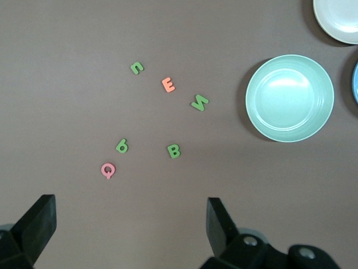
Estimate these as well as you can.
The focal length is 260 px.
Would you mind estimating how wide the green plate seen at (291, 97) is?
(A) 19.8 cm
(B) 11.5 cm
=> (A)
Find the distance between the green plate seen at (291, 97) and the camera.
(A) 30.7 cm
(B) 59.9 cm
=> (B)
